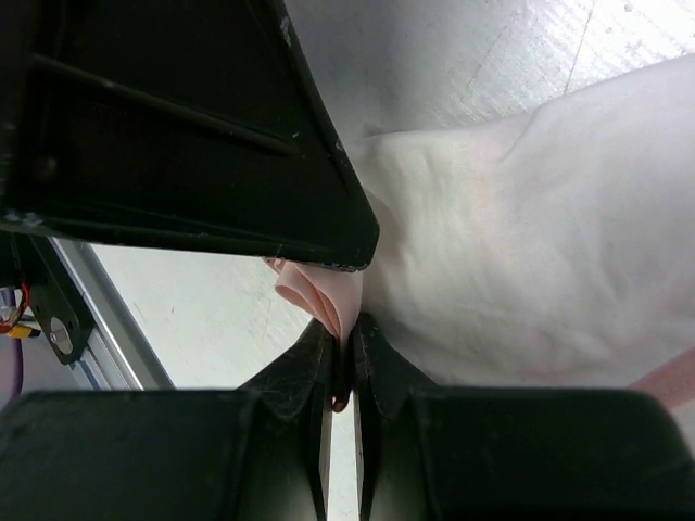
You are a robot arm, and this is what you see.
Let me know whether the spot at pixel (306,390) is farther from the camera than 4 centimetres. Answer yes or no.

Yes.

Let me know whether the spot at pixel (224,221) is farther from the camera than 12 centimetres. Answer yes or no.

No.

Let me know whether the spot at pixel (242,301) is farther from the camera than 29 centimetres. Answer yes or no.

No.

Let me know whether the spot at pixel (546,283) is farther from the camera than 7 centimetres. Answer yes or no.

Yes.

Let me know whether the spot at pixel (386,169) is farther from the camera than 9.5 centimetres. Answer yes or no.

Yes.

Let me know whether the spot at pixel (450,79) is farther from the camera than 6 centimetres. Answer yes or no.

Yes.

